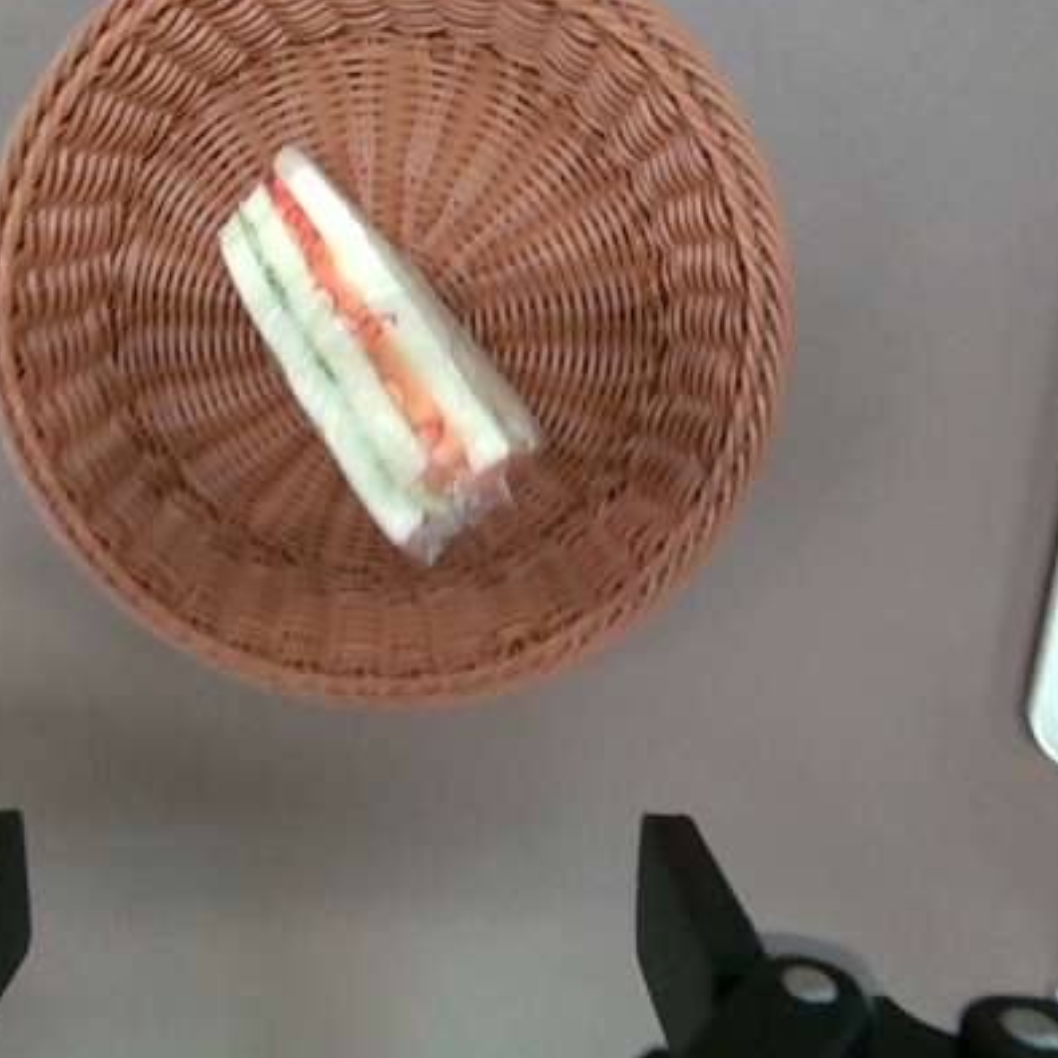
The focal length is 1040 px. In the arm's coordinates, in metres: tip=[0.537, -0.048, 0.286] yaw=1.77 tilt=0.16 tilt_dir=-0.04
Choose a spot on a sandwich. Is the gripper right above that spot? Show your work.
Sandwich: pixel (371, 361)
Going straight down, the gripper lands at: (394, 498)
Error right in the image ≈ -0.008 m
Error up in the image ≈ 0.037 m
Image right, in the arm's axes = (cos(yaw), sin(yaw)) = (cos(1.77), sin(1.77)) = (-0.198, 0.980)
Image up, in the arm's axes = (-sin(yaw), cos(yaw)) = (-0.980, -0.198)
Move = error right * image right + error up * image up = -0.008 * (-0.198, 0.980) + 0.037 * (-0.980, -0.198) = (-0.035, -0.015) m
New position = tip + move = (0.537, -0.048) + (-0.035, -0.015) = (0.502, -0.063) m
Length of the move = sqrt((-0.035)^2 + (-0.015)^2) = 0.038 m
Lined up (within 0.02 m)? 0.038 >= 0.02, so no
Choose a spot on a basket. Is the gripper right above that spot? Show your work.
Basket: pixel (608, 186)
Going straight down, the gripper lands at: (394, 498)
Error right in the image ≈ 0.077 m
Error up in the image ≈ 0.088 m
Image right, in the arm's axes = (cos(yaw), sin(yaw)) = (cos(1.77), sin(1.77)) = (-0.198, 0.980)
Image up, in the arm's axes = (-sin(yaw), cos(yaw)) = (-0.980, -0.198)
Move = error right * image right + error up * image up = 0.077 * (-0.198, 0.980) + 0.088 * (-0.980, -0.198) = (-0.101, 0.058) m
New position = tip + move = (0.537, -0.048) + (-0.101, 0.058) = (0.436, 0.010) m
Length of the move = sqrt((-0.101)^2 + 0.058^2) = 0.116 m
Lined up (within 0.02 m)? 0.116 >= 0.02, so no
